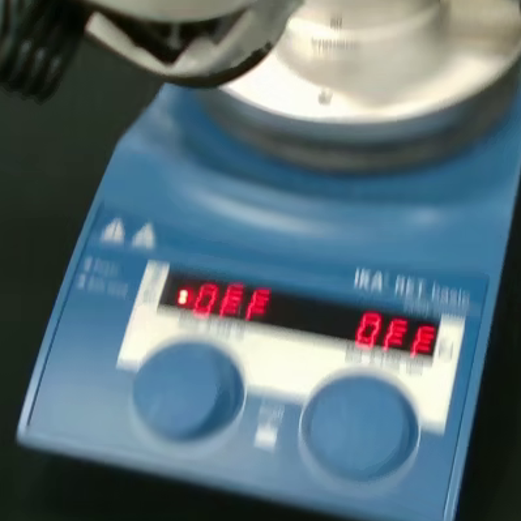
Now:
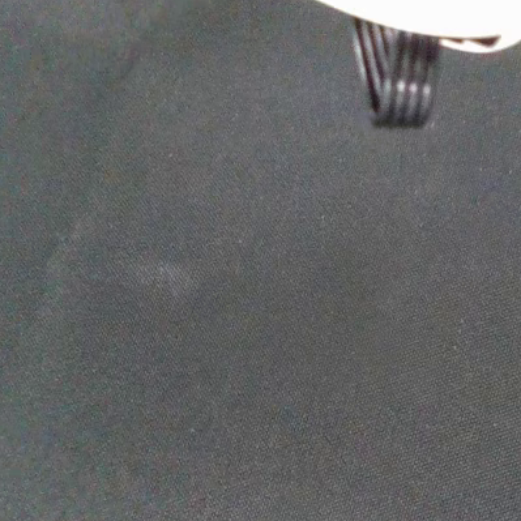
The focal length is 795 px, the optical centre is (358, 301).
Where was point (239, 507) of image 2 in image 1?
out of view
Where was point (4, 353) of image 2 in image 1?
out of view
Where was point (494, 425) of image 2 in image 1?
out of view
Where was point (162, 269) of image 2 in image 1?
out of view
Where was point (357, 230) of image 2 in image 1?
out of view
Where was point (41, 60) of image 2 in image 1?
out of view
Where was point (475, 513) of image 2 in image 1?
out of view
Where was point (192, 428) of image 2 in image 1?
out of view
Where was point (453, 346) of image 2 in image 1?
out of view
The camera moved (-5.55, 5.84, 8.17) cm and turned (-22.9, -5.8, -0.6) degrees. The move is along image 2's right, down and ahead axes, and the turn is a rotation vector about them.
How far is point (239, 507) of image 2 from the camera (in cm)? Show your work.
Match in image 1: out of view, so can't triangulate
Depth ≈ 19.4 cm
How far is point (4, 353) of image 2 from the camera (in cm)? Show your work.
Match in image 1: out of view, so can't triangulate
Depth ≈ 20.7 cm
